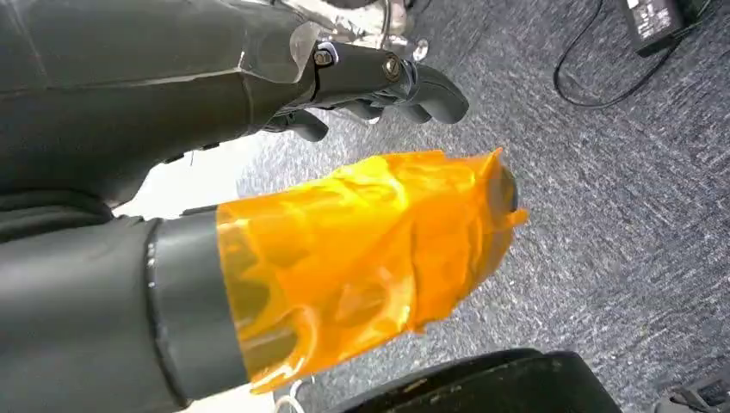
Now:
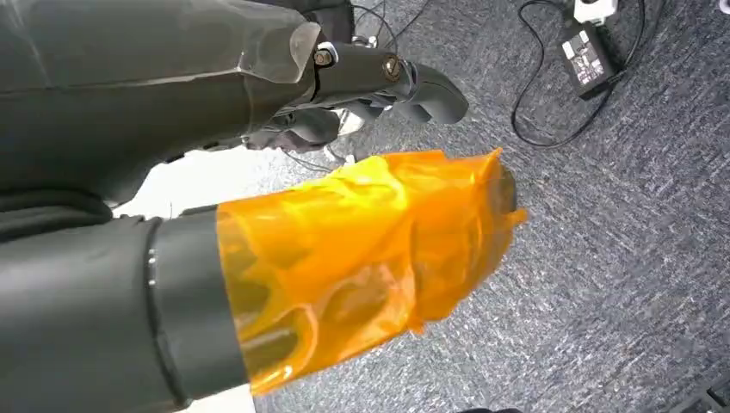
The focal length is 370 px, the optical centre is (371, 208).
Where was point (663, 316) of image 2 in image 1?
[694, 294]
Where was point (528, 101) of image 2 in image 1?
[576, 56]
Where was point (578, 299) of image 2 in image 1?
[603, 270]
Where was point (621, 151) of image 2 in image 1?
[674, 117]
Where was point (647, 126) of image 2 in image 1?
[711, 90]
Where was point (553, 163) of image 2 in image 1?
[595, 125]
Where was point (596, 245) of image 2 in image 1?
[631, 216]
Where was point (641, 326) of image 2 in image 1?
[668, 302]
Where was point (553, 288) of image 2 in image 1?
[576, 257]
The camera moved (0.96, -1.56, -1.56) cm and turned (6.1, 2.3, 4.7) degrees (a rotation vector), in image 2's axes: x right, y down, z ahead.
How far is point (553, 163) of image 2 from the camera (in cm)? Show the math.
Same point in image 1: (595, 125)
Lens distortion: small
Without the rotation = (595, 125) rotated by (-6.1, -2.3, -4.7) degrees = (565, 150)
Parallax in y = 150 - 163 = -13 px
Pixels from centre = 150 - 208 = -58 px
Depth = (focal length * move down - pixels from centre * move ahead) / parallax = (370 * (-1.56) - (-58) * (-1.56)) / (-13) = (-577.2 - 90.48) / (-13) = -667.68 / (-13) = 51.4 cm
